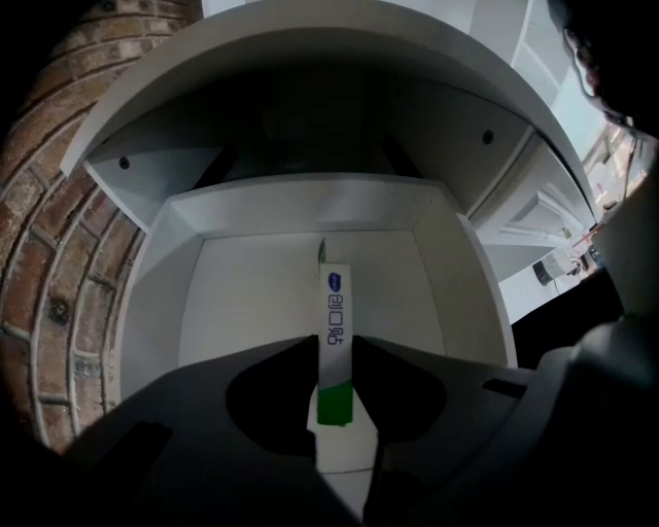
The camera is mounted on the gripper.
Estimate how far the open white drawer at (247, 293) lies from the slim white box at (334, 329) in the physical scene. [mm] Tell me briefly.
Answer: The distance is about 113 mm.
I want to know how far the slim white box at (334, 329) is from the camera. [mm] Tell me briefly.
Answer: Close to 95 mm.
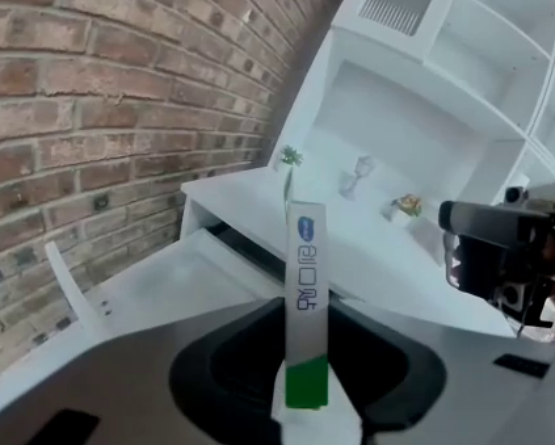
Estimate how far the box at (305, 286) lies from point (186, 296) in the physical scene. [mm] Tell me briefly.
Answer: The distance is about 382 mm.
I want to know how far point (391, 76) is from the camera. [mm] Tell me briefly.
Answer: Close to 552 mm.
